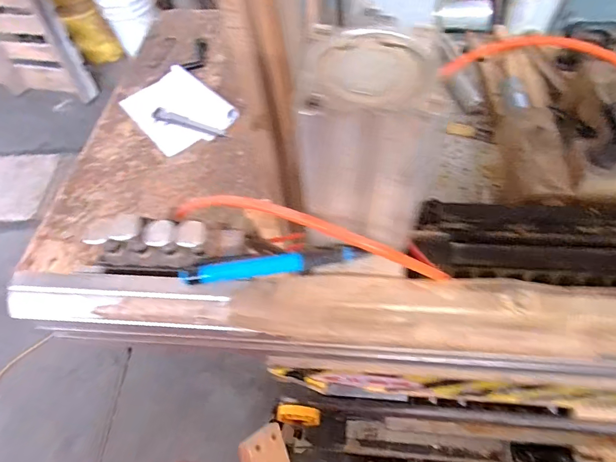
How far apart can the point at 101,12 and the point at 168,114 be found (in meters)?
1.554

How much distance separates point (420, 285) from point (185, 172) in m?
0.911

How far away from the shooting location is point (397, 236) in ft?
0.796

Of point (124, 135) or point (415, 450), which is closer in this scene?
point (415, 450)

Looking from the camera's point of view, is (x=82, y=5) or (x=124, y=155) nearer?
(x=124, y=155)

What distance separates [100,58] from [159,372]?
1927mm

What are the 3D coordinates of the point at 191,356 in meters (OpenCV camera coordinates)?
(-0.429, 0.460, 1.405)

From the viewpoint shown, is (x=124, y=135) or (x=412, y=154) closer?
(x=412, y=154)

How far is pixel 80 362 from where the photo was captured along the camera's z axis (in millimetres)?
1338

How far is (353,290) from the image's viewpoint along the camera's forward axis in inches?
9.50

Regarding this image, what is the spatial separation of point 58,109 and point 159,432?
2.103 meters

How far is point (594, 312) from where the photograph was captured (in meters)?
0.228

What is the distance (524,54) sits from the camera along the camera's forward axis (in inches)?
30.26

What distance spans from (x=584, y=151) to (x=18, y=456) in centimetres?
166.5

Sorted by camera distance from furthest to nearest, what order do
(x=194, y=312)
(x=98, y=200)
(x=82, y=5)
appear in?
(x=82, y=5), (x=98, y=200), (x=194, y=312)

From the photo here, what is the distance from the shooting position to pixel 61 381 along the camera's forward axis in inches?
51.45

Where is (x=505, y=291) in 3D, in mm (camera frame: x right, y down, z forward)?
(122, 38, 237)

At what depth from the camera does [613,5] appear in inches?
64.98

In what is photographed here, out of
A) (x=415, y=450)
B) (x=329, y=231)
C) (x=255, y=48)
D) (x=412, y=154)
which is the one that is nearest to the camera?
(x=412, y=154)

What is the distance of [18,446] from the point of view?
1.213 metres

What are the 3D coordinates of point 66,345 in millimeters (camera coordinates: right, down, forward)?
(-849, 402, 1346)

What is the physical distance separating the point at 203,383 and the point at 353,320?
130.0 cm

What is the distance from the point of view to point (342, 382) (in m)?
0.371
